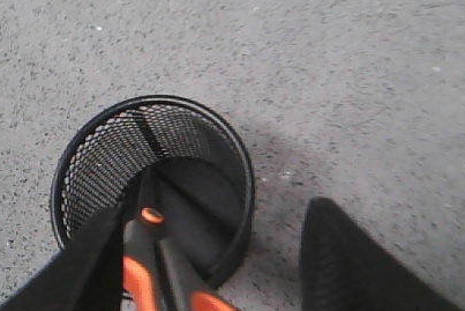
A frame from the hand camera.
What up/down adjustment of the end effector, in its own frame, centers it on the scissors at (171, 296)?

5.8 centimeters down

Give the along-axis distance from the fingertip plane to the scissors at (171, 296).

5.2 centimeters

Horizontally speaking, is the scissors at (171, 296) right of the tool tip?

No

